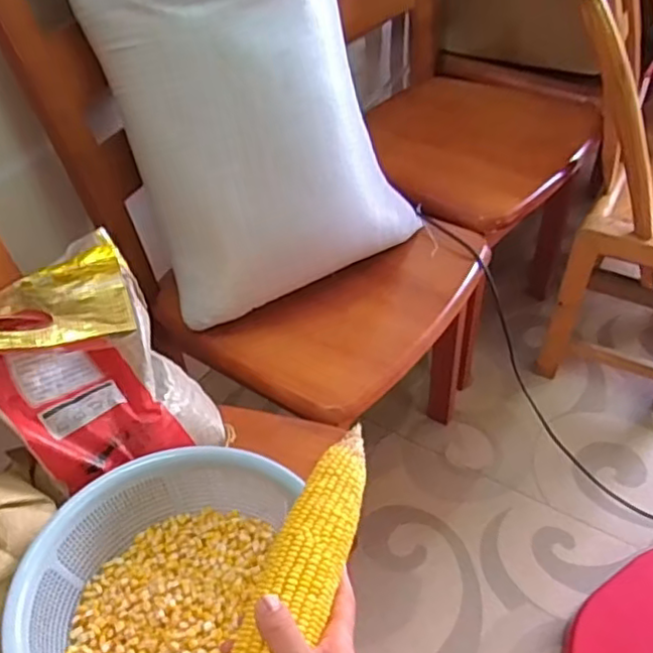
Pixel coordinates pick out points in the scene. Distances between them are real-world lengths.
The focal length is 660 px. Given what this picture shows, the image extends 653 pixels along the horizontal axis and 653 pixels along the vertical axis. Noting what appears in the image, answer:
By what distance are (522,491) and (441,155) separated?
0.615 meters

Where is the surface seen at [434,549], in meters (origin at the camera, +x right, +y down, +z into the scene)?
(0.186, 0.386, 1.075)

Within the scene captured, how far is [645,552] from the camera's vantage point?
3.284ft

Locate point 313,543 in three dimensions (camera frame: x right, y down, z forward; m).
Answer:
(-0.009, 0.155, 0.447)

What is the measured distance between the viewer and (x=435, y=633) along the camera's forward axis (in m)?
0.961

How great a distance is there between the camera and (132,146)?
0.858m

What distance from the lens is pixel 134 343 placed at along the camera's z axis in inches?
27.71

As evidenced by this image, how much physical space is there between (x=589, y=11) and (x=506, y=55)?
16.51 inches

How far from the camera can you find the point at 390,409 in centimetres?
128.2

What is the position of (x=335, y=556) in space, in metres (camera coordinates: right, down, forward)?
(0.006, 0.166, 0.448)

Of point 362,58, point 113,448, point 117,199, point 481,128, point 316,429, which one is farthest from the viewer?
point 362,58

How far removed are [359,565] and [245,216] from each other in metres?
0.593

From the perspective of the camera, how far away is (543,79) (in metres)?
1.333

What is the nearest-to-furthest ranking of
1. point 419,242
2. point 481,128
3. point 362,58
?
point 419,242 < point 481,128 < point 362,58

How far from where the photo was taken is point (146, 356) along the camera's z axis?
0.707m

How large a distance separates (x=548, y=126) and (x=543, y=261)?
291mm

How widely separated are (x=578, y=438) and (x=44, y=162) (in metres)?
0.989

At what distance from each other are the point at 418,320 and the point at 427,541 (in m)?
0.419

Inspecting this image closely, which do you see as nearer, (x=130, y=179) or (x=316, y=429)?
(x=316, y=429)

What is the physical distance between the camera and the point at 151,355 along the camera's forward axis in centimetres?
72.3

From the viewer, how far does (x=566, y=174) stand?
3.710 ft

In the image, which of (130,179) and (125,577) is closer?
(125,577)

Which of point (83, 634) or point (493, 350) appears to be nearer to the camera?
point (83, 634)
